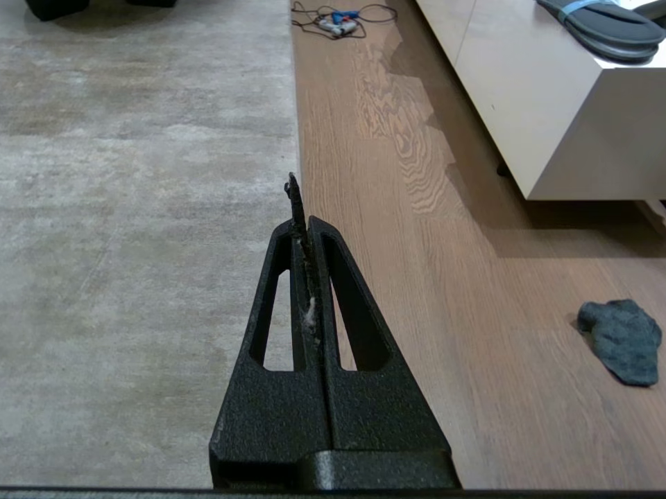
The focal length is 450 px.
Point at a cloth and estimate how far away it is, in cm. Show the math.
Location: (621, 330)
Endpoints: (600, 359), (651, 317)
Apparent size = sqrt((651 - 600)^2 + (359 - 317)^2) = 66 px
Physical size: about 11.9 cm
Depth = focal length * physical size / apparent size = 450 * 11.9 / 66 = 81.1 cm
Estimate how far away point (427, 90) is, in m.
1.441
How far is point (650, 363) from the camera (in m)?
0.791
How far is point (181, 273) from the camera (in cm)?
95.3
